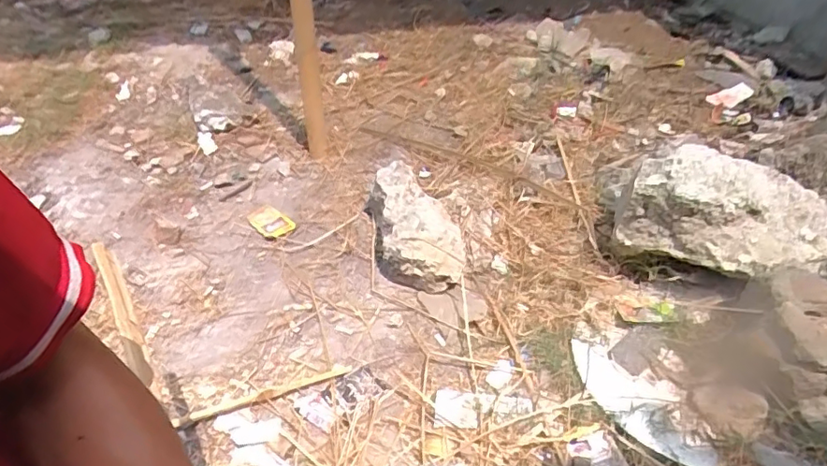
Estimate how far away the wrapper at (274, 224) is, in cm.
119.1
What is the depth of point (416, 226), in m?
1.066
